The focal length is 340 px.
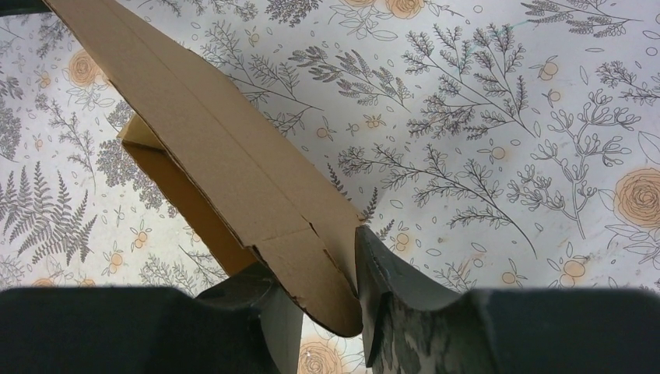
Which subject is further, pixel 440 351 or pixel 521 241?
pixel 521 241

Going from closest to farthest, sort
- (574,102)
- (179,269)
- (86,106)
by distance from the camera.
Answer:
(574,102) → (179,269) → (86,106)

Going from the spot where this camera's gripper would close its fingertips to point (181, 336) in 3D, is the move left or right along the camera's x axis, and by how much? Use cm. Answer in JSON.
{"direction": "left", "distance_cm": 1.6}

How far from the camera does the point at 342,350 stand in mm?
264

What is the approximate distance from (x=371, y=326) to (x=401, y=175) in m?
0.179

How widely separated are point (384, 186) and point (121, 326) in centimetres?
24.0

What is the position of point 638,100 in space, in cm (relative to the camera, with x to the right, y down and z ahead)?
(20.6, -6.1, 22.5)

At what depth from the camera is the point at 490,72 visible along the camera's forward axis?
248 mm

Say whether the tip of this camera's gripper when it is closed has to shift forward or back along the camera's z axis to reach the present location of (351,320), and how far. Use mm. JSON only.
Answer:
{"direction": "back", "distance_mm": 38}

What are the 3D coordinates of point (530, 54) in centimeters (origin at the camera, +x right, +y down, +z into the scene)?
(14.4, -9.9, 24.3)

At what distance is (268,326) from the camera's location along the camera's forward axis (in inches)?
2.60

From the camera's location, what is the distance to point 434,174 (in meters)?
0.254

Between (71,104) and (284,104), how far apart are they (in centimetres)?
23.6

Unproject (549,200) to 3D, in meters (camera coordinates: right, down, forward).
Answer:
(0.152, 0.007, 0.235)

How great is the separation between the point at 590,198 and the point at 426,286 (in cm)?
21.5

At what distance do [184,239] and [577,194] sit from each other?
1.031 feet

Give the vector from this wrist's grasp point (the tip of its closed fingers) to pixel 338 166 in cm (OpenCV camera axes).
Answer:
(0.5, -3.8, 12.3)

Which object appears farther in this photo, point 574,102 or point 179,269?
point 179,269

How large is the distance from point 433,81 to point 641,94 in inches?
5.37

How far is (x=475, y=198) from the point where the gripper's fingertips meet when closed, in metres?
0.144

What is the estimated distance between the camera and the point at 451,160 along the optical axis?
252 mm

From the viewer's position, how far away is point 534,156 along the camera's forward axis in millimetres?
239

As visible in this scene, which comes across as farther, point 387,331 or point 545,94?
point 545,94

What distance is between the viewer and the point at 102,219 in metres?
0.326

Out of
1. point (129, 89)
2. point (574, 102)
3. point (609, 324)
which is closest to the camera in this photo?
point (609, 324)

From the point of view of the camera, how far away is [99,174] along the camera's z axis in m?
0.329

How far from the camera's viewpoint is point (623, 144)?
226 millimetres
